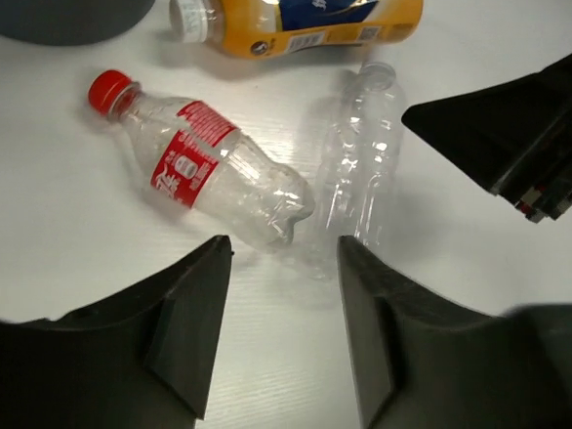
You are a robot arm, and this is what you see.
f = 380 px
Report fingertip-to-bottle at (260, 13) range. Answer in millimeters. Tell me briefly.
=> About 179mm.
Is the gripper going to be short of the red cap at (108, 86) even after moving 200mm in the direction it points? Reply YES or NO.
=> NO
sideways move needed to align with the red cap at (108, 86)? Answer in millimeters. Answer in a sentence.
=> That's 108mm left.
